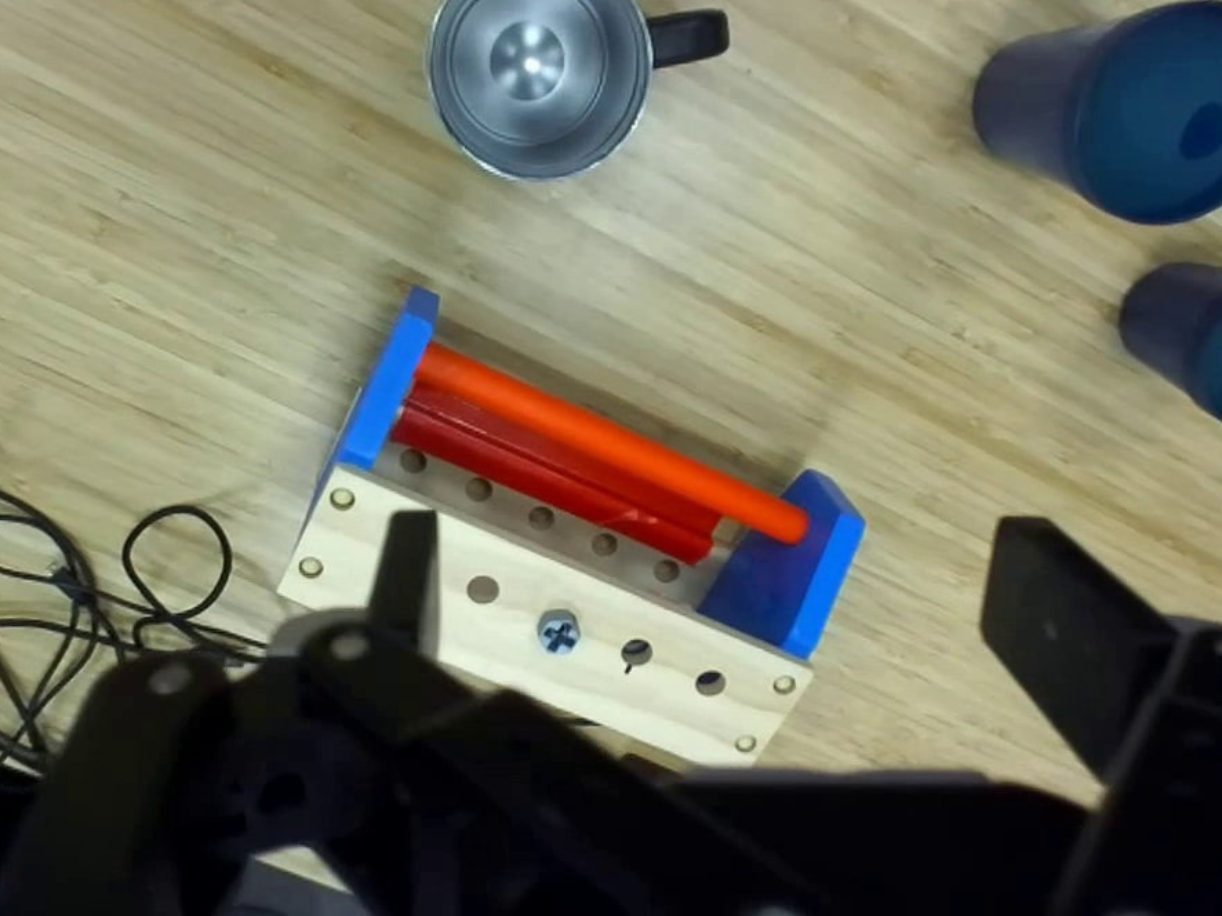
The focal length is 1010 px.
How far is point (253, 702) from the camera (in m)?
0.113
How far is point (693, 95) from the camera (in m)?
0.510
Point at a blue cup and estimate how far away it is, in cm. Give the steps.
Location: (1134, 106)
Endpoints: (1116, 21), (1163, 222)
Size in pixels = sqrt((1163 - 1116)**2 + (222 - 21)**2) = 206 px
Real size ~ 8.7 cm
Distance = focal length * real size / size in pixels = 1010 * 8.7 / 206 = 42.7 cm
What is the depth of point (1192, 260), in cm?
55.0
